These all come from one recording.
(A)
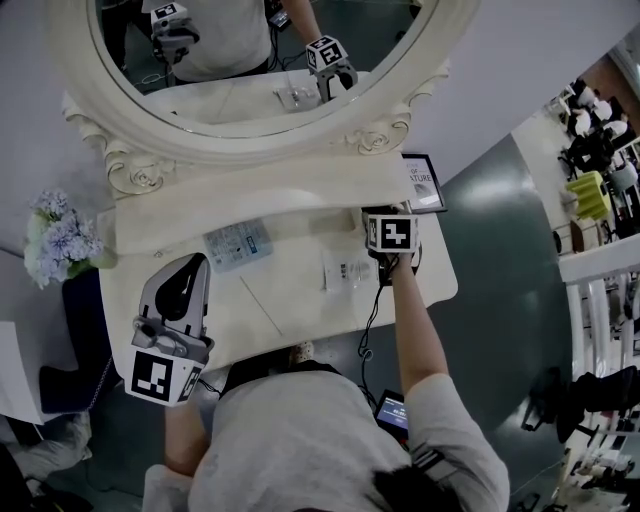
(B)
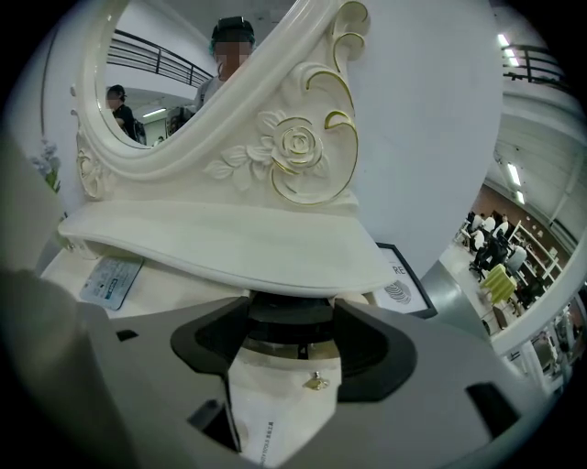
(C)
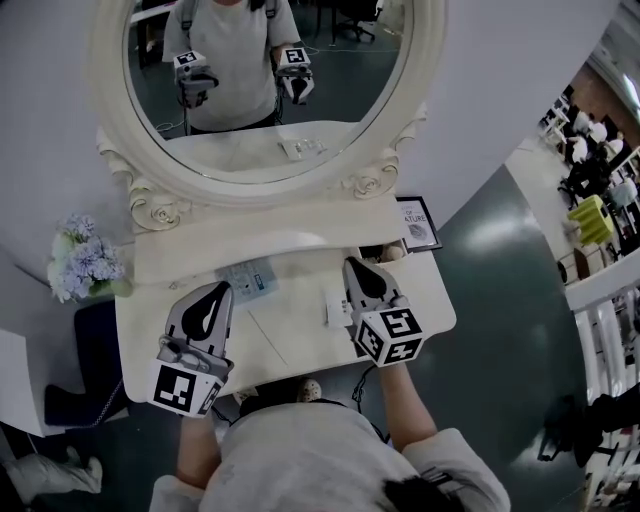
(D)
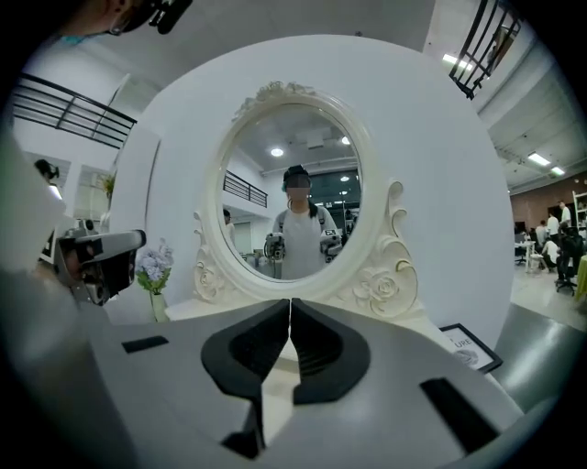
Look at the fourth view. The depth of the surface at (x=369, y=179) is 28.7 cm.
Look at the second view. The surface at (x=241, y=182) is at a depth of 19.1 cm.
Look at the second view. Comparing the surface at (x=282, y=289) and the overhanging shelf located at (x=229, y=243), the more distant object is the overhanging shelf located at (x=229, y=243).
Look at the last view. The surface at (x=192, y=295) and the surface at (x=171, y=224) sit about 32.0 cm from each other.
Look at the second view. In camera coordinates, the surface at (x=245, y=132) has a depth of 15.0 cm.
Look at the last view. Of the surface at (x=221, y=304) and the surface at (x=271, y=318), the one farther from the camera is the surface at (x=221, y=304).
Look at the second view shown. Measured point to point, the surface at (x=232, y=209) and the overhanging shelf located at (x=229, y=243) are 7.7 cm apart.
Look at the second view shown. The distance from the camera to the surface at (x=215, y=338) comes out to 5.2 cm.
